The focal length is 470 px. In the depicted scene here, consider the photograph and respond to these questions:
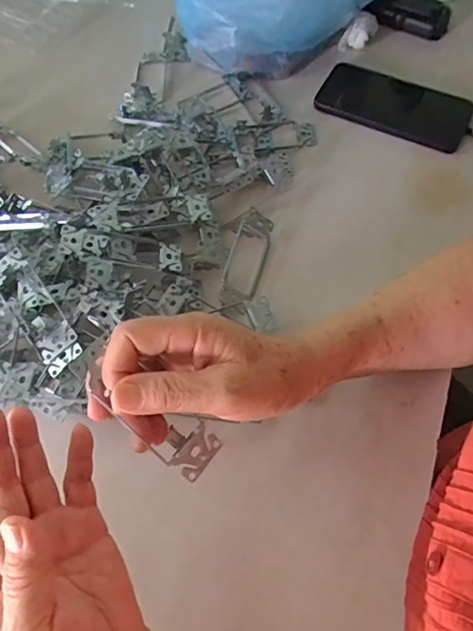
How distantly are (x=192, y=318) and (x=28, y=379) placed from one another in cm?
17.9

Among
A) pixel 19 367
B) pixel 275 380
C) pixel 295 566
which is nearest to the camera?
pixel 275 380

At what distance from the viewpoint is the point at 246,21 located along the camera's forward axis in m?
0.53

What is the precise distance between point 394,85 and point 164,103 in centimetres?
28.0

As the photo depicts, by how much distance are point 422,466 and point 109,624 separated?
25.7cm

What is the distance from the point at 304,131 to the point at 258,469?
14.68 inches

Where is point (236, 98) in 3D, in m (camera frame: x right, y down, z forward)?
(0.001, -0.262, 0.572)

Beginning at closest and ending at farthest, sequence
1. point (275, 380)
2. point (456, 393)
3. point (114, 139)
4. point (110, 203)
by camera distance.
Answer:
1. point (275, 380)
2. point (110, 203)
3. point (114, 139)
4. point (456, 393)

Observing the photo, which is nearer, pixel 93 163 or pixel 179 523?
pixel 179 523

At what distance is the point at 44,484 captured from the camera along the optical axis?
0.31 metres

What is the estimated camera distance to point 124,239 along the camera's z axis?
435 millimetres

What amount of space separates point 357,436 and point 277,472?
0.07m

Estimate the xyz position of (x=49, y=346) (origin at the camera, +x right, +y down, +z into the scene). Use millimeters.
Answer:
(-155, 26, 392)

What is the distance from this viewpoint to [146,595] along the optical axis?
0.34 meters

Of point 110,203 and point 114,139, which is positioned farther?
point 114,139

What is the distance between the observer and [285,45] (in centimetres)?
56.2

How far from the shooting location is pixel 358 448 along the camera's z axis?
0.39 m

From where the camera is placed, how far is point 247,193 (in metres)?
0.50

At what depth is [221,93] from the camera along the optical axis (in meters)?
0.58

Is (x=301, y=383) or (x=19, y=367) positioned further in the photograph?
(x=19, y=367)

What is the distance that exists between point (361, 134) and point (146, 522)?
1.453 ft

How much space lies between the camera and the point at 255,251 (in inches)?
18.20

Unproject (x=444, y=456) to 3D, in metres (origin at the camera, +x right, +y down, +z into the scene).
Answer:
(0.218, 0.148, 0.494)
